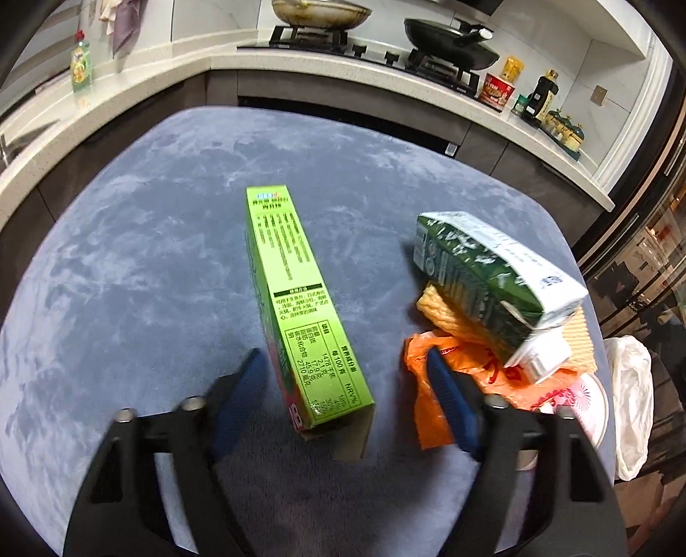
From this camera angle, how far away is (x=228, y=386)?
3.11 inches

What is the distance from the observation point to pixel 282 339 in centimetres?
11.0

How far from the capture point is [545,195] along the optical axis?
1.978ft

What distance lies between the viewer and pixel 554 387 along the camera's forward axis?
107 millimetres

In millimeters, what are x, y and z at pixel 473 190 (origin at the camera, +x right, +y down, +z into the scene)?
(176, -119, 313)

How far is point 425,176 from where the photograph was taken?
0.980ft

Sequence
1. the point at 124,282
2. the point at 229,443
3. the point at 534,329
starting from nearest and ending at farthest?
the point at 229,443 → the point at 534,329 → the point at 124,282

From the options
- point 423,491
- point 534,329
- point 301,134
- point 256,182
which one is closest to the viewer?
point 534,329

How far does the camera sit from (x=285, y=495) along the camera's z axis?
98mm

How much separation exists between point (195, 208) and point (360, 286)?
151mm

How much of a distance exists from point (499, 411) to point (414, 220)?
20.2 centimetres

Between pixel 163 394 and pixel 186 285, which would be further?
pixel 186 285

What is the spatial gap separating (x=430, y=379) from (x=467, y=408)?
3.3 cm

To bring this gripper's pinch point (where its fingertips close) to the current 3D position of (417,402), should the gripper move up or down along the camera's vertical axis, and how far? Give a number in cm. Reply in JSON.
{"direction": "down", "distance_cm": 3.1}

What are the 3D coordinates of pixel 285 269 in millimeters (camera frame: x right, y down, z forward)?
(-29, -5, 130)

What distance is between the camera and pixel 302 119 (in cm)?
32.8

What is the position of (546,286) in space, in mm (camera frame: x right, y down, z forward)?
(90, 3, 92)

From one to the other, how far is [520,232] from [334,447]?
32.9 cm

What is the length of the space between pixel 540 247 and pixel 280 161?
1.124 feet

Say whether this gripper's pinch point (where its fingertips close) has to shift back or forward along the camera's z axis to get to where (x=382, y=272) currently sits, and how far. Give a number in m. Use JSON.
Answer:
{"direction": "forward", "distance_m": 0.063}

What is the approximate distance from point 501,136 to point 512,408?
693 millimetres

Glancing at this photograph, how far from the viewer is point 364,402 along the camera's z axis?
0.10m

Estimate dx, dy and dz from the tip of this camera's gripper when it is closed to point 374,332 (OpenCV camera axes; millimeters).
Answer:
(20, -1, 34)

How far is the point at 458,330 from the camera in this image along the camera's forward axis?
14.1cm

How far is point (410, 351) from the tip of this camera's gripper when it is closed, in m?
0.04

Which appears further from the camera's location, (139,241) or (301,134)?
(301,134)
